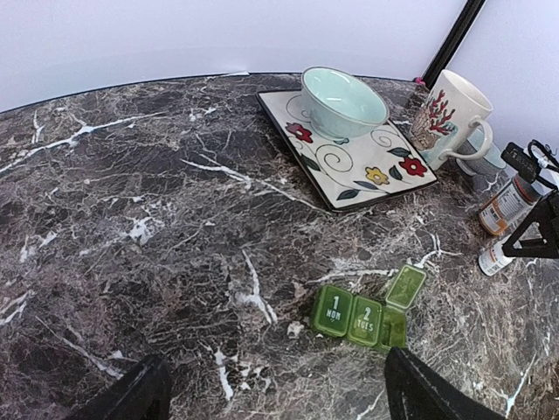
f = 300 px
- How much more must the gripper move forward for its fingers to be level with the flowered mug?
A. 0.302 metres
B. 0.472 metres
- A
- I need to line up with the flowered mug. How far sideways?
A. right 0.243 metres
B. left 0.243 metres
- A
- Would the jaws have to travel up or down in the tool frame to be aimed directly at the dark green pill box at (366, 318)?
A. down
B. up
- A
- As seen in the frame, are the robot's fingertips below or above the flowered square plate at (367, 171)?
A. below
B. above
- A
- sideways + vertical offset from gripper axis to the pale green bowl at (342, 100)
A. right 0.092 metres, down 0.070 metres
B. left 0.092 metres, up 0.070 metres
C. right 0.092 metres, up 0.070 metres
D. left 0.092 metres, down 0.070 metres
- C
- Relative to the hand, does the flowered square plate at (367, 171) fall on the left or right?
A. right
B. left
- A
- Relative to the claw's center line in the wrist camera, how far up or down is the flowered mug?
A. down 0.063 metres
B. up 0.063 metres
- B
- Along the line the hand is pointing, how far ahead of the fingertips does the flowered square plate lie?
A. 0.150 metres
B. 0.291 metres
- B
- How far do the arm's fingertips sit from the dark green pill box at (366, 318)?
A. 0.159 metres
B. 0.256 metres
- A
